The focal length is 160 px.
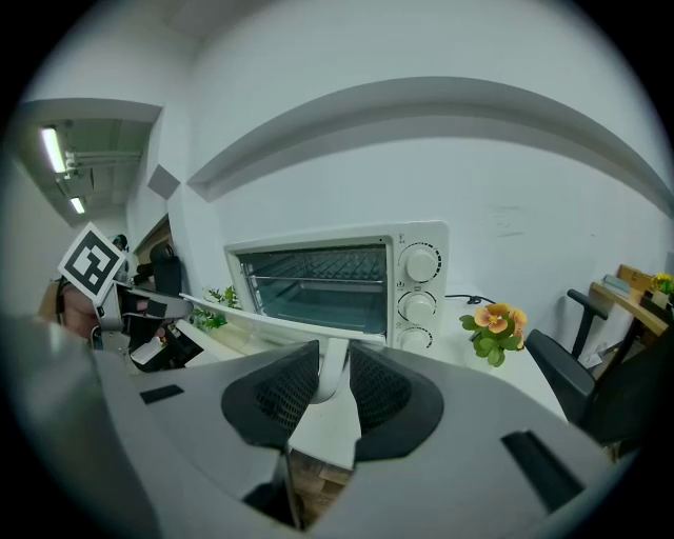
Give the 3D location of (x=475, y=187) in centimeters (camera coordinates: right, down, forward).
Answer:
(49.7, -28.8, 42.9)

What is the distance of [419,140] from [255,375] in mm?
726

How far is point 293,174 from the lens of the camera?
64.5cm

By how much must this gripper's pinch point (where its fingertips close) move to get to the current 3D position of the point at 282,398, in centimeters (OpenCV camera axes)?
(-2.1, 1.5, -3.9)

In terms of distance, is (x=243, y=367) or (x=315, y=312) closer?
(x=243, y=367)

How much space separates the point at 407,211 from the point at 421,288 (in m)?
0.45

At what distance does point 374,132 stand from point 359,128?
0.06m

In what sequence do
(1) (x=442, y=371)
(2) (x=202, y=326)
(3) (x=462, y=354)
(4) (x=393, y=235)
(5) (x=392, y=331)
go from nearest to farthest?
(1) (x=442, y=371), (4) (x=393, y=235), (5) (x=392, y=331), (3) (x=462, y=354), (2) (x=202, y=326)

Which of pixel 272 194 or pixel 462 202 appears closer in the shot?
pixel 462 202

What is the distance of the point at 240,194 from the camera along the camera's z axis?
77.8 cm

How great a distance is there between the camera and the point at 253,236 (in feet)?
2.71

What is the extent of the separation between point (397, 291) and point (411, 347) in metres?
0.10

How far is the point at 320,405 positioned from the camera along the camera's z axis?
0.22m

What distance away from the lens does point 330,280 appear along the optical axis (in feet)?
1.64

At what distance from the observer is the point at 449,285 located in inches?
21.12

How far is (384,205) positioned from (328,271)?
1.064 feet

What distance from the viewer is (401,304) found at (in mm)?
212

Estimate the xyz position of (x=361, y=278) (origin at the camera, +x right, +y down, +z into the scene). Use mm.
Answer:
(77, 33, 492)

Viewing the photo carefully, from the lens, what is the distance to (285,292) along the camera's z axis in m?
0.47

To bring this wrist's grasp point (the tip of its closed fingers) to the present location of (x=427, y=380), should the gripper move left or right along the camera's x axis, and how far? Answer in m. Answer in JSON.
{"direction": "right", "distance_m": 0.048}

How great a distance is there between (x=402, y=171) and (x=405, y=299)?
1.695 feet

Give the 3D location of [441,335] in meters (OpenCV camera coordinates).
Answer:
(0.251, 0.162, 0.326)

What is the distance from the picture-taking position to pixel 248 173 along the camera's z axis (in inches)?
28.43

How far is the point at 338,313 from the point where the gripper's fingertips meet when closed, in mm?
255

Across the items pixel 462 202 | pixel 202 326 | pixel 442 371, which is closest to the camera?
pixel 442 371

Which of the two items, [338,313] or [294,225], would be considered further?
[294,225]

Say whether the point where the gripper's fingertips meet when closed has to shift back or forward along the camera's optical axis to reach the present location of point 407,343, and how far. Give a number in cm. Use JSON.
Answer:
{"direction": "forward", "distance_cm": 10.9}
